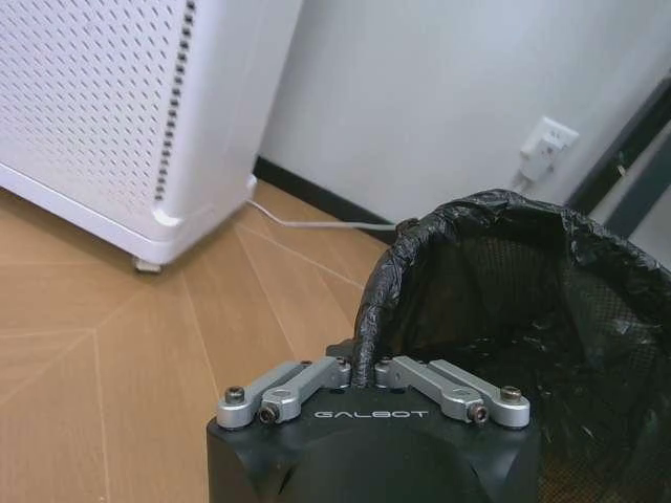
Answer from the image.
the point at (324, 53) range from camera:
92.8 cm
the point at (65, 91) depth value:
53.6 cm
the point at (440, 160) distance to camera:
96.1 cm
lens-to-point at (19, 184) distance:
63.7 cm
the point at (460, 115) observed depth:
90.4 cm
